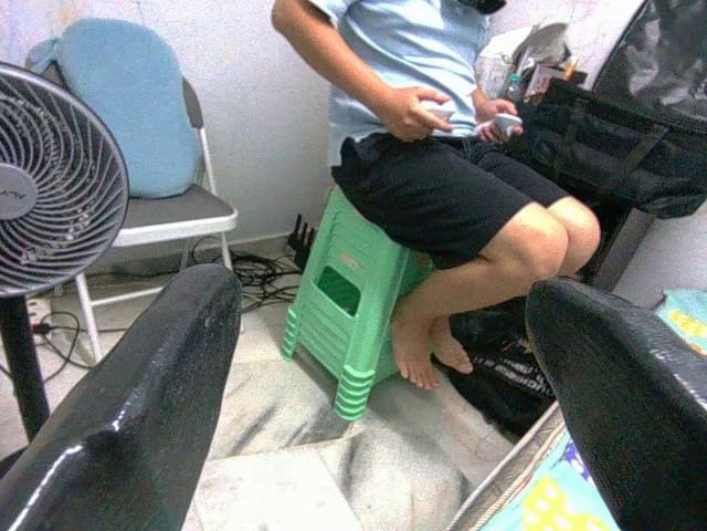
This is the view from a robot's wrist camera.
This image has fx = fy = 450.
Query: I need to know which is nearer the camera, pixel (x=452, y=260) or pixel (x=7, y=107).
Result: pixel (x=7, y=107)
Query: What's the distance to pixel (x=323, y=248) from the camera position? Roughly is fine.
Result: roughly 44 inches
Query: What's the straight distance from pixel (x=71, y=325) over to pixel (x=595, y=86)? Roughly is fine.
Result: roughly 67 inches
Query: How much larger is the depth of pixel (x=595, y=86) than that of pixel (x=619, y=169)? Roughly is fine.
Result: roughly 13 inches
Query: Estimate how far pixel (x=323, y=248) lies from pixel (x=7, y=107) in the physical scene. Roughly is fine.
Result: roughly 29 inches
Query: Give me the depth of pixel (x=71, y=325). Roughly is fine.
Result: roughly 47 inches
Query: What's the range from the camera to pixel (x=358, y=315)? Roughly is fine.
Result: roughly 42 inches
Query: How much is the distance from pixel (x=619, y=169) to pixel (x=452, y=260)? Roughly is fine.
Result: roughly 22 inches
